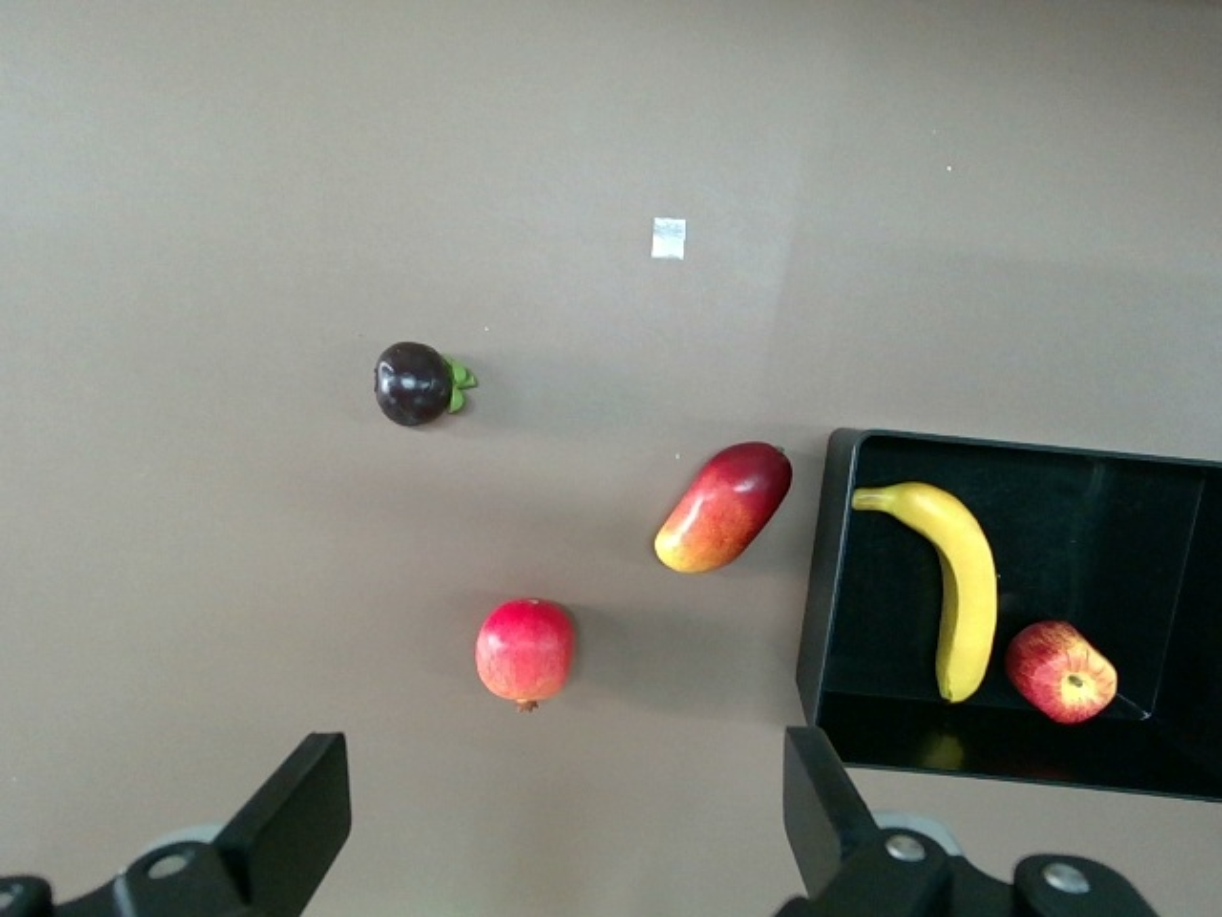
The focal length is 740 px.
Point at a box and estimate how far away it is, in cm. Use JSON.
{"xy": [1144, 535], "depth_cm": 59.3}
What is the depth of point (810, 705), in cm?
54.5
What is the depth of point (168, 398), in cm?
59.4
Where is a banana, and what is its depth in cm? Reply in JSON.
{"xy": [955, 583], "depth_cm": 56.5}
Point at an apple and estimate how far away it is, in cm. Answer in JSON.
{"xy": [1060, 669], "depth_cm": 54.9}
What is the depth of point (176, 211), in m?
0.570
